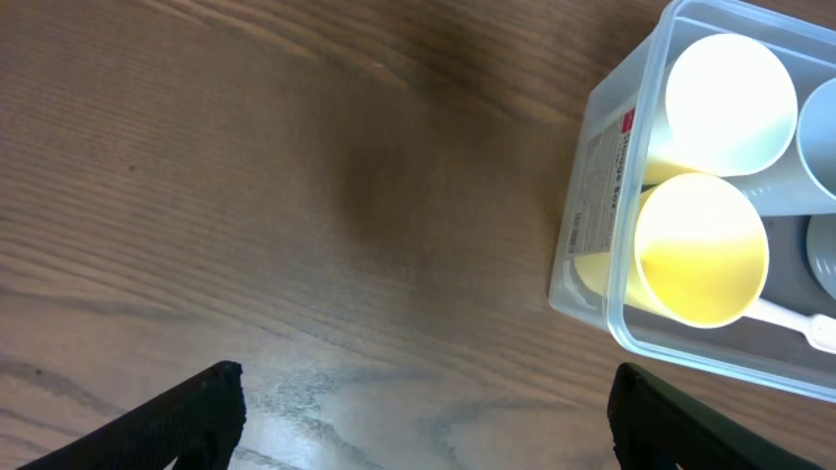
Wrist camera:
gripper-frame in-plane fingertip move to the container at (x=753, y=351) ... right 24.4 cm, down 14.1 cm
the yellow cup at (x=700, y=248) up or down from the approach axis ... down
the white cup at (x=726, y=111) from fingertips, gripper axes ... right 16.2 cm, up 3.3 cm, forward 15.9 cm
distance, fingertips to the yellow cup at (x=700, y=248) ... 21.8 cm
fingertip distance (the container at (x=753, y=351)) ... 32.9 cm
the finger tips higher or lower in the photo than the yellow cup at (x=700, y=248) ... lower
